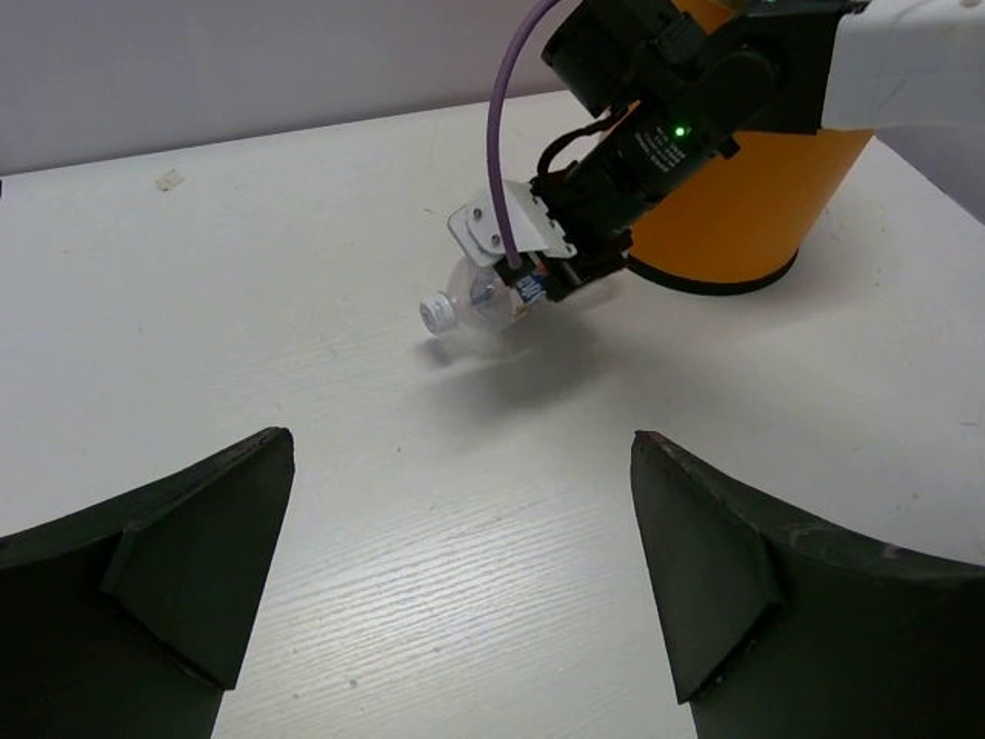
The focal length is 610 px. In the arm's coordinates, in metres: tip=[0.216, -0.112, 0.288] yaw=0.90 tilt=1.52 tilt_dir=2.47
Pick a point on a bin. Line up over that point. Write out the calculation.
Bin: at (754, 202)
Spot straight below the gripper: (427, 666)
Offset right in the picture ≈ 0.242 m
Offset up in the picture ≈ 0.330 m
Picture right, in the arm's axes = (cos(yaw), sin(yaw)) = (cos(0.90), sin(0.90)) = (0.622, 0.783)
Picture up, in the arm's axes = (-sin(yaw), cos(yaw)) = (-0.783, 0.622)
Move = offset right × picture right + offset up × picture up = 0.242 × (0.622, 0.783) + 0.330 × (-0.783, 0.622) = (-0.108, 0.395) m
Goal = tip + move = (0.216, -0.112) + (-0.108, 0.395) = (0.108, 0.283) m
Length of the move = √((-0.108)² + 0.395²) = 0.409 m
Lined up before moving (within 0.02 m)? 0.409 ≥ 0.02, so no
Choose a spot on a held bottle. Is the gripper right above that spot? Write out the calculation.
Held bottle: at (470, 300)
Spot straight below the gripper: (427, 666)
Offset right in the picture ≈ 0.016 m
Offset up in the picture ≈ 0.247 m
Picture right, in the arm's axes = (cos(yaw), sin(yaw)) = (cos(0.90), sin(0.90)) = (0.622, 0.783)
Picture up, in the arm's axes = (-sin(yaw), cos(yaw)) = (-0.783, 0.622)
Move = offset right × picture right + offset up × picture up = 0.016 × (0.622, 0.783) + 0.247 × (-0.783, 0.622) = (-0.183, 0.166) m
Goal = tip + move = (0.216, -0.112) + (-0.183, 0.166) = (0.033, 0.054) m
Length of the move = √((-0.183)² + 0.166²) = 0.247 m
Lined up (within 0.02 m)? 0.247 ≥ 0.02, so no
